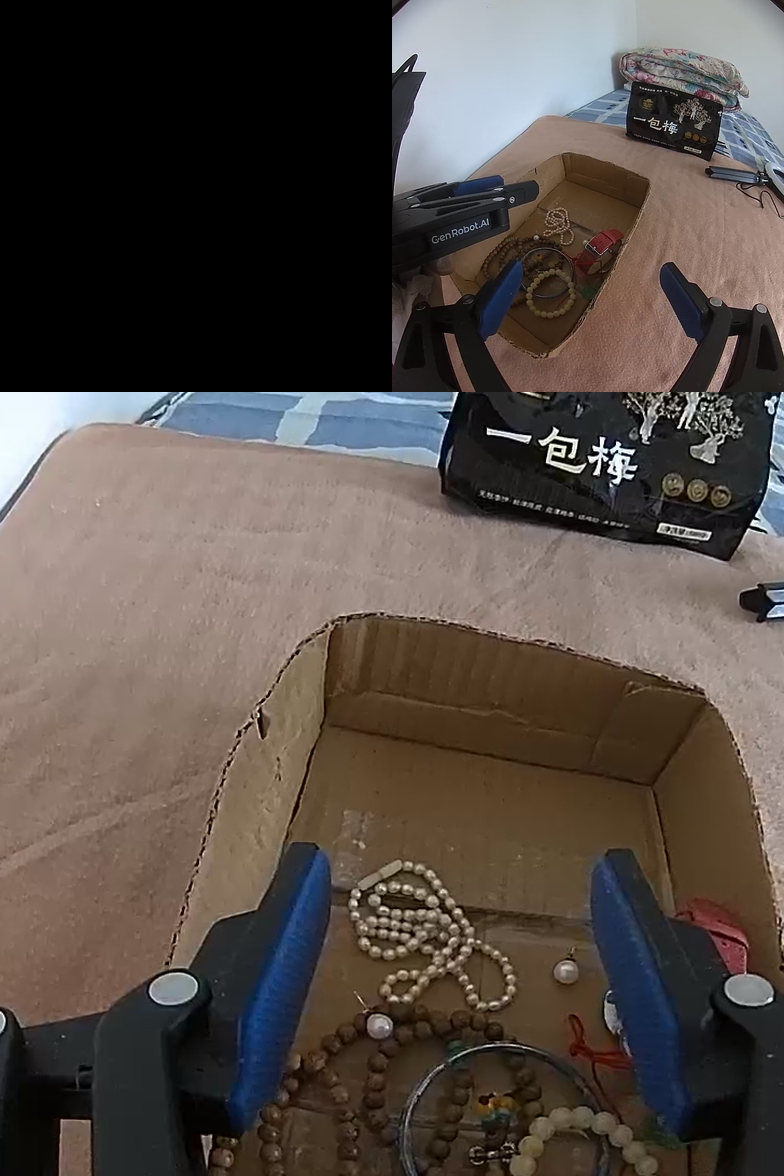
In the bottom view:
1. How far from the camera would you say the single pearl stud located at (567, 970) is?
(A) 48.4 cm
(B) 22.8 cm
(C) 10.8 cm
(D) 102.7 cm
(B) 22.8 cm
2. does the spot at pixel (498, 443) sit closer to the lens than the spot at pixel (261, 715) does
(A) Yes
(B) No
(B) No
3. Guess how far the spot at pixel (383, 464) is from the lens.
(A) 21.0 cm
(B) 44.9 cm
(B) 44.9 cm
